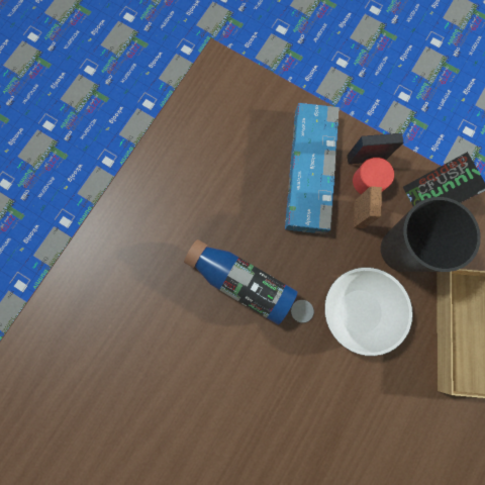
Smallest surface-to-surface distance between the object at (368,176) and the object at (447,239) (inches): 1.6 inches
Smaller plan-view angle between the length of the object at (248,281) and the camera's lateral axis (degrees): 30 deg
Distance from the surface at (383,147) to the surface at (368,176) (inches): 1.4 inches
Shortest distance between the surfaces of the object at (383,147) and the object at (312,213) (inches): 0.7 inches
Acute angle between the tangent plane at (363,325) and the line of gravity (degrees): 90 deg
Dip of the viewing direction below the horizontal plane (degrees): 79 deg
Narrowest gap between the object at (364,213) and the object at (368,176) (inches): 0.3 inches
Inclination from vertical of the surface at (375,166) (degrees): 90 deg
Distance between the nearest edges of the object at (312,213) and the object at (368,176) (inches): 1.1 inches
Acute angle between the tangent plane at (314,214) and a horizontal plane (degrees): 0 deg
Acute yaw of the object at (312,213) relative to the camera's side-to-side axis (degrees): 84 deg
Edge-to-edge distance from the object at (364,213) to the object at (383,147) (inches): 1.8 inches
